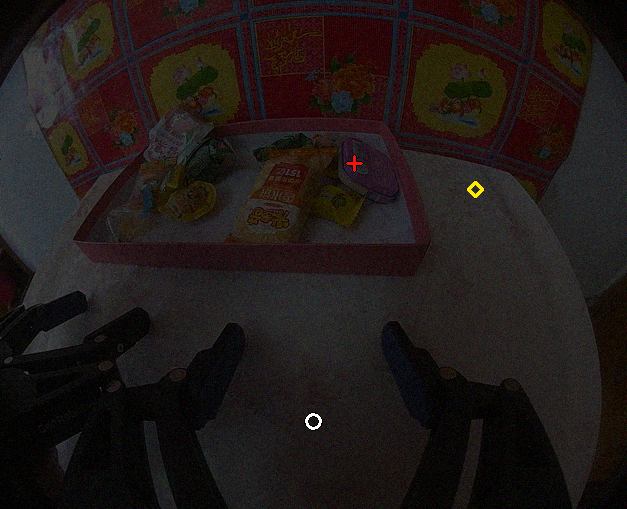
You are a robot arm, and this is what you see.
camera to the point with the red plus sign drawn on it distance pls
about 0.161 m
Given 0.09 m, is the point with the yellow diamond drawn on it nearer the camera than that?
no
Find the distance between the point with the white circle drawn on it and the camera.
about 0.097 m
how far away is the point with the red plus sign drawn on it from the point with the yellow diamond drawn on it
about 0.134 m
